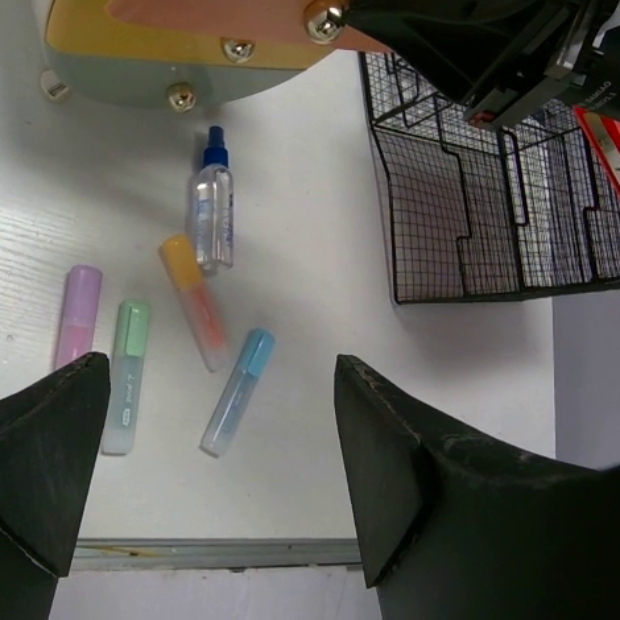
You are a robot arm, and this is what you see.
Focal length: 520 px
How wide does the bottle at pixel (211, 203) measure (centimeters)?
~3.7 cm.

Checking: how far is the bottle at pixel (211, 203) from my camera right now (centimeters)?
~45.0 cm.

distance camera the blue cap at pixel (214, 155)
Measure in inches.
~17.9 in.

